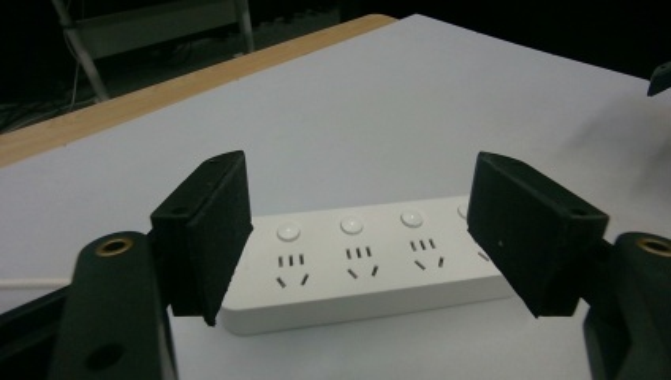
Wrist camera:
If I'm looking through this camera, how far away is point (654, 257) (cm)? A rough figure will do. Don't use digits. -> seven centimetres
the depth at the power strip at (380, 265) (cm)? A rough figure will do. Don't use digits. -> twenty-one centimetres
